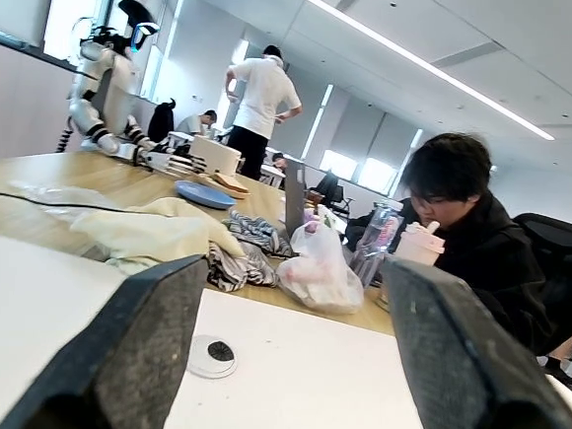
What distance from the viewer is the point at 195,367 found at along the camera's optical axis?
0.272 m

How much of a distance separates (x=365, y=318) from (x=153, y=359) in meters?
0.548

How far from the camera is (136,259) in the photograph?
1.289 feet

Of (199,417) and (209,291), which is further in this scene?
(209,291)

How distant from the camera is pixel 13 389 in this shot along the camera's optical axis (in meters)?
0.194

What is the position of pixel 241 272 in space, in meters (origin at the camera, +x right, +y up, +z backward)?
(-0.075, -0.098, -0.493)

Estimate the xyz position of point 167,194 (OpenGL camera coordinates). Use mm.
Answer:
(-333, 54, -843)

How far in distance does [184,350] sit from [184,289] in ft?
0.055

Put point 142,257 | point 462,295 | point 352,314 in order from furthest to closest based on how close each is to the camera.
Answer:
point 352,314 > point 142,257 > point 462,295

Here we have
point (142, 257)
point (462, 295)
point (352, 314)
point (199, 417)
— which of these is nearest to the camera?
point (462, 295)

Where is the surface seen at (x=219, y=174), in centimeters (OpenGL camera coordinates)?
(-27.6, 16.5, -125.0)

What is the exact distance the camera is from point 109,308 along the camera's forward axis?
0.061 meters

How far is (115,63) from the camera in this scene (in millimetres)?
1170

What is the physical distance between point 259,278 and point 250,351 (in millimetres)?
212

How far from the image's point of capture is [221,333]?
0.331 m

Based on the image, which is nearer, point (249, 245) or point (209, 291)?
point (209, 291)

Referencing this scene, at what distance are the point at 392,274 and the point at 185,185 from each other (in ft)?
3.024

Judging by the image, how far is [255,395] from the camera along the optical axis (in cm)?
26.7

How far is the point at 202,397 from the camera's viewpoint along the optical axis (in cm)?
24.4

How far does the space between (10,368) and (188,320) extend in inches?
8.93

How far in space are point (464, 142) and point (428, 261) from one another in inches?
13.88

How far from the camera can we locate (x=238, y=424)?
23.2 centimetres

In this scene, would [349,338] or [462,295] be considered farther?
[349,338]
